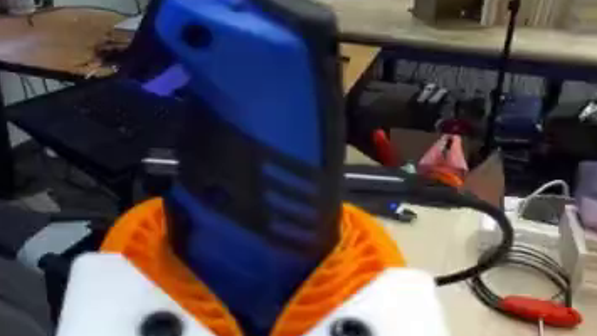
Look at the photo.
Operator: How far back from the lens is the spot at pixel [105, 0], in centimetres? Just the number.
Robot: 250
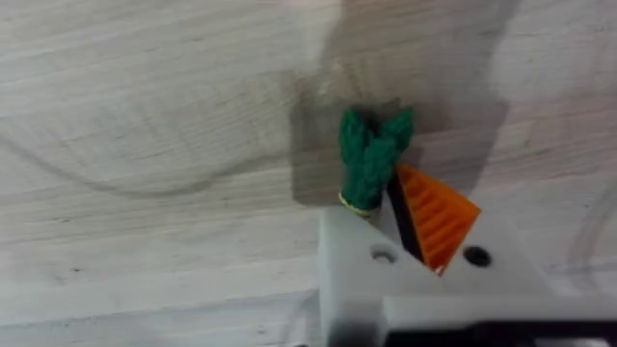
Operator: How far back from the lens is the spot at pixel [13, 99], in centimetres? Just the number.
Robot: 16
